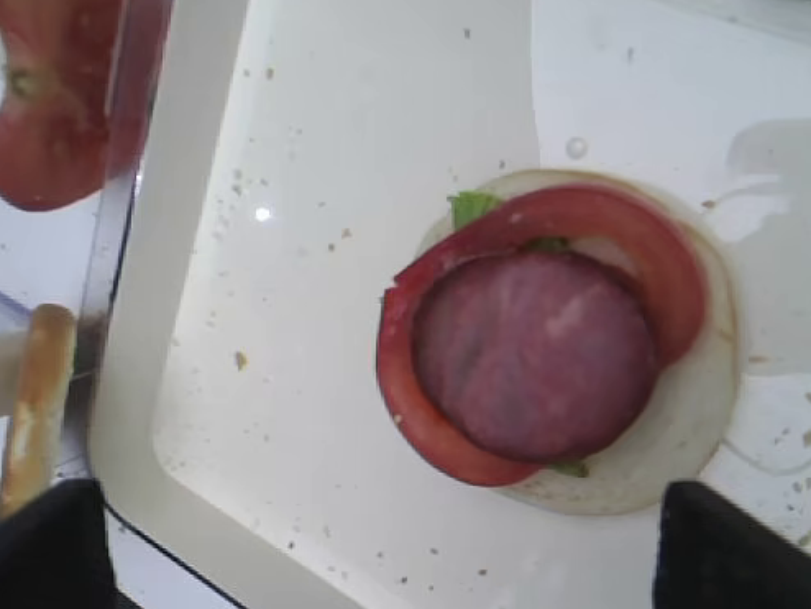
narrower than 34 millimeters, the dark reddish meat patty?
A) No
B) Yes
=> A)
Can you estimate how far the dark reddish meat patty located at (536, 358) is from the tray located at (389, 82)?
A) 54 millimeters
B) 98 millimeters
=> B)
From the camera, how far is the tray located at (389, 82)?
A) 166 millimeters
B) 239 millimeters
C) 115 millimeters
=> B)
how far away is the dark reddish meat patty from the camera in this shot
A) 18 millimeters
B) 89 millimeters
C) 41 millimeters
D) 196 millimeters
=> D)
